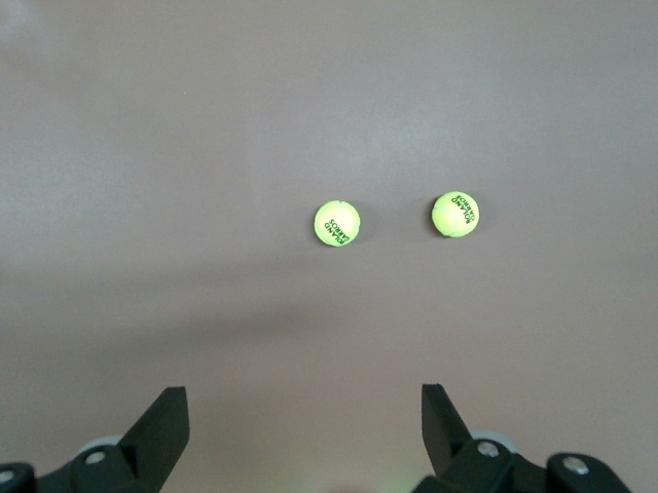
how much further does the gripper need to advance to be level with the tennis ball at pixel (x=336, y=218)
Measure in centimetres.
42.0
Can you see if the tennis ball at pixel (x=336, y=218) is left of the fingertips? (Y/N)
N
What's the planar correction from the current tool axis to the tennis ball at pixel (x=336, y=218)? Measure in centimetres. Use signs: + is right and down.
[2.3, -5.5]
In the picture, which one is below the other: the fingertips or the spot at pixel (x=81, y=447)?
the spot at pixel (x=81, y=447)
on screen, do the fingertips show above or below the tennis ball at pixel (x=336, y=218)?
below
